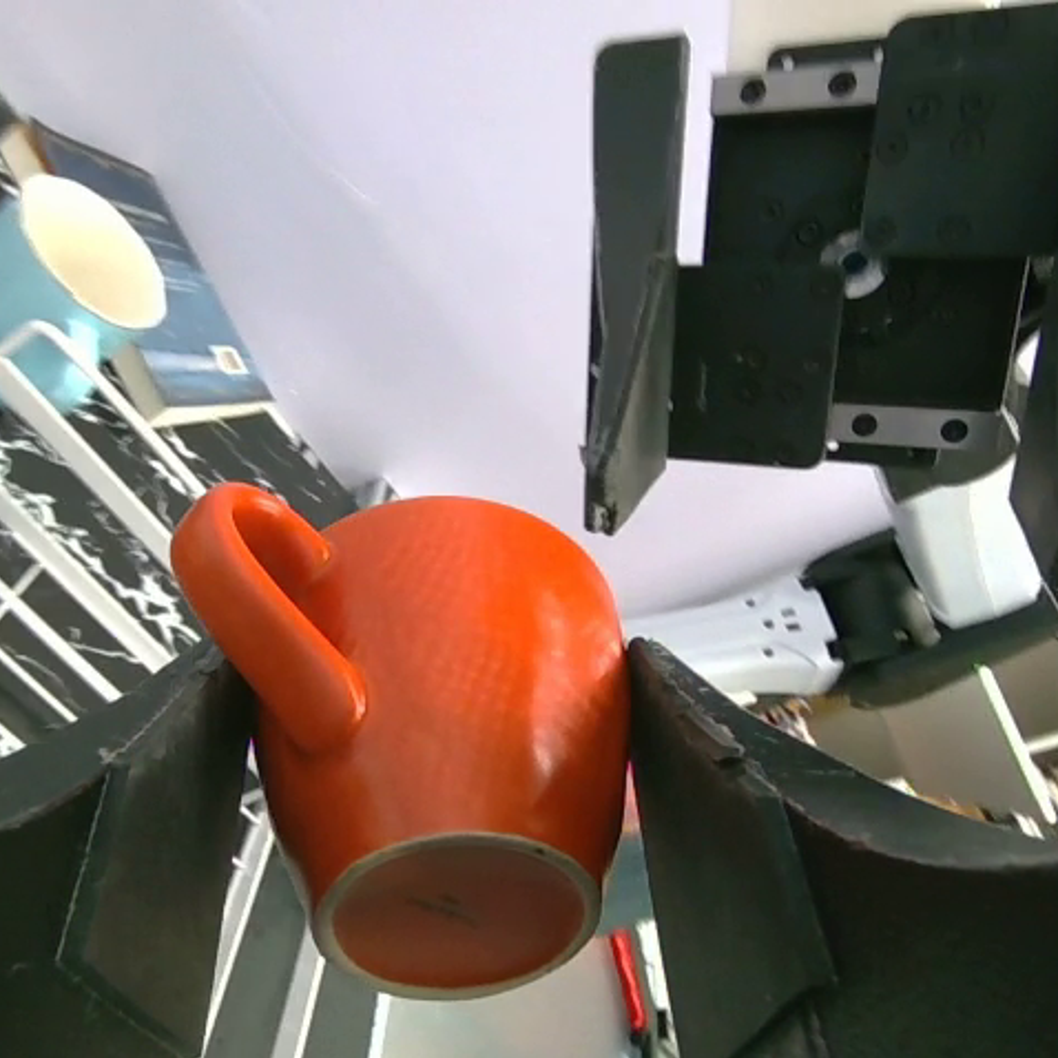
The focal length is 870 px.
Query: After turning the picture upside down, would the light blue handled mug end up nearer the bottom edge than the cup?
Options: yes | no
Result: yes
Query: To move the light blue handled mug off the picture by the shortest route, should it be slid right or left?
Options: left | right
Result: left
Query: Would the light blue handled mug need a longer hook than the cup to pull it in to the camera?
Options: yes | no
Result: yes
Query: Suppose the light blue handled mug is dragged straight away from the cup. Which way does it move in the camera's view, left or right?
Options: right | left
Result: left
